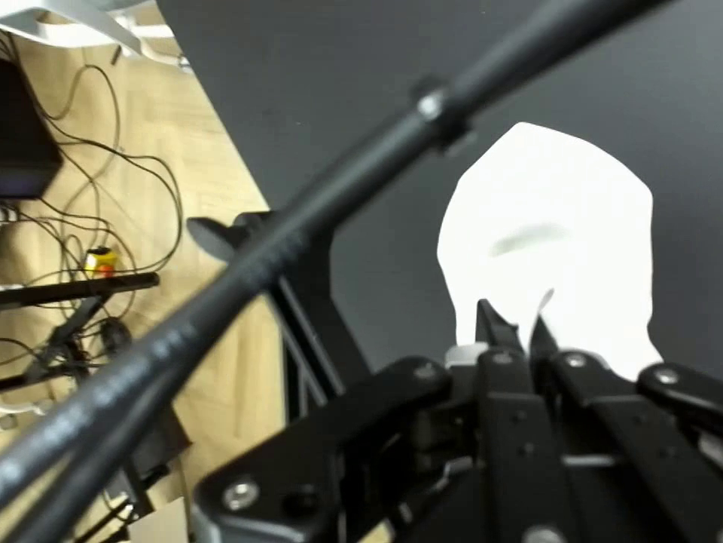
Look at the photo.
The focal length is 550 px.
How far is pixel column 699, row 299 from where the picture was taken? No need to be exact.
roughly 33 centimeters

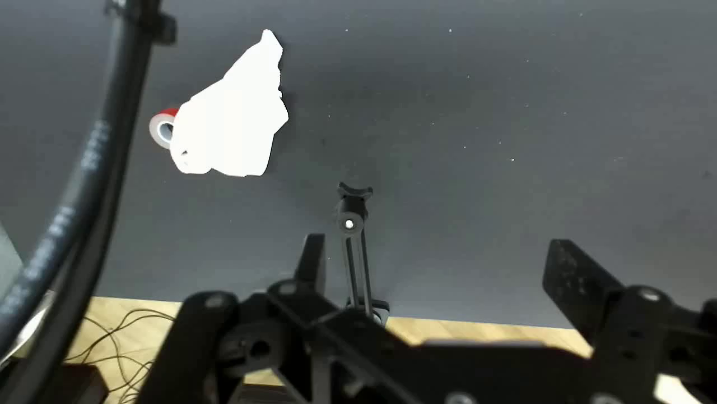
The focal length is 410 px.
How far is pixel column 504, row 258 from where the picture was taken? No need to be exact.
roughly 66 centimeters

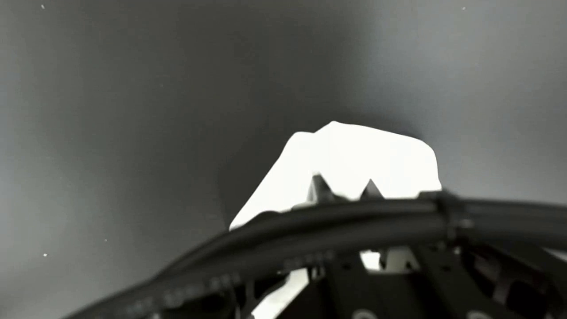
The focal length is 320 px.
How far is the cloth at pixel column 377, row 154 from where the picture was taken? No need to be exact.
roughly 18 centimeters

